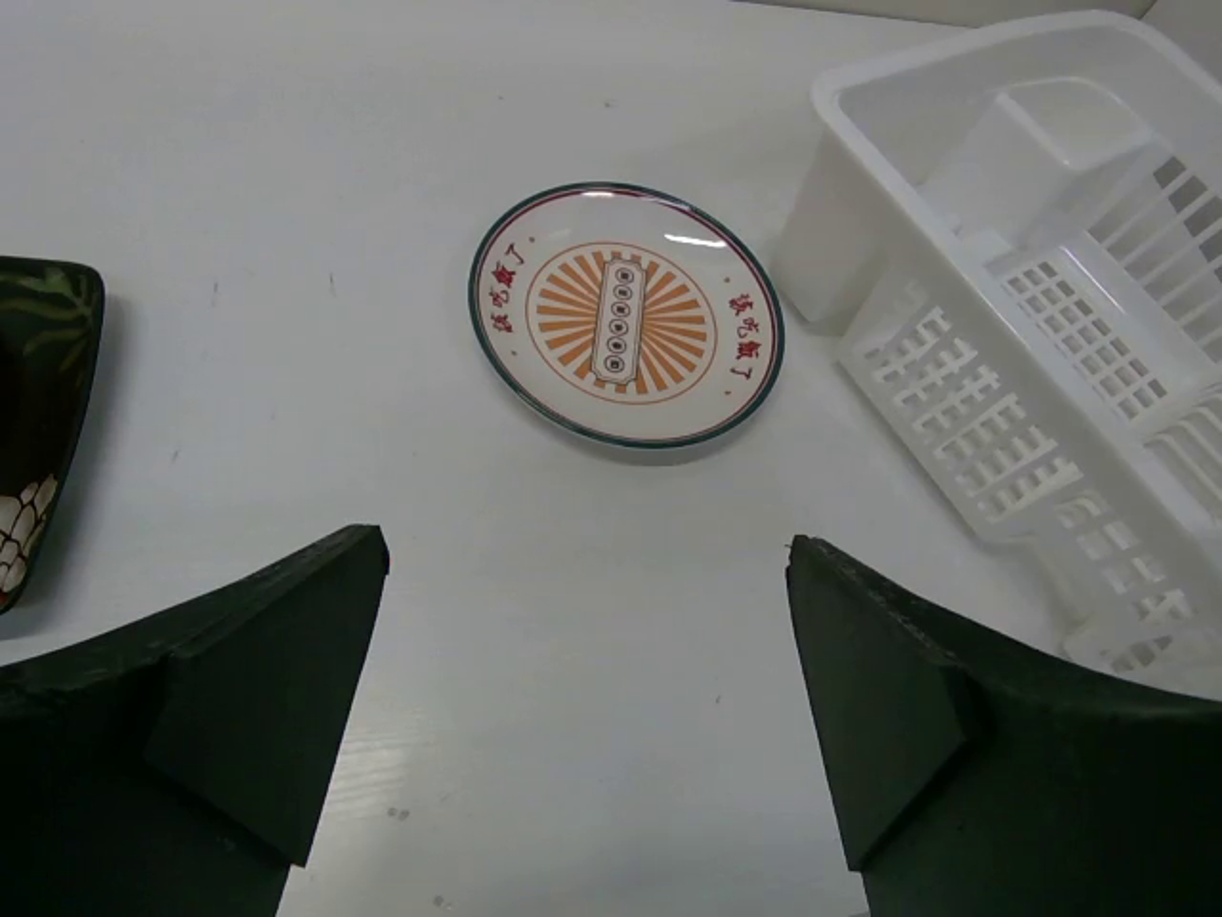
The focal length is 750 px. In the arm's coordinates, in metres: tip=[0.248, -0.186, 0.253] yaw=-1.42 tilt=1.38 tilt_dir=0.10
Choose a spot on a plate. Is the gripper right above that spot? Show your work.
Plate: pixel (625, 314)
Going straight down, the gripper lands at: (473, 732)
Error right in the picture: about 0.071 m
Error up in the picture: about 0.259 m
Picture right, in the arm's axes = (cos(yaw), sin(yaw)) = (cos(-1.42), sin(-1.42)) = (0.150, -0.989)
Picture up, in the arm's axes = (-sin(yaw), cos(yaw)) = (0.989, 0.150)
Move = error right * picture right + error up * picture up = 0.071 * (0.150, -0.989) + 0.259 * (0.989, 0.150) = (0.267, -0.031) m
Goal = tip + move = (0.248, -0.186) + (0.267, -0.031) = (0.515, -0.217) m
Length of the move = sqrt(0.267^2 + (-0.031)^2) = 0.269 m
Lined up (within 0.02 m)? 0.269 >= 0.02, so no
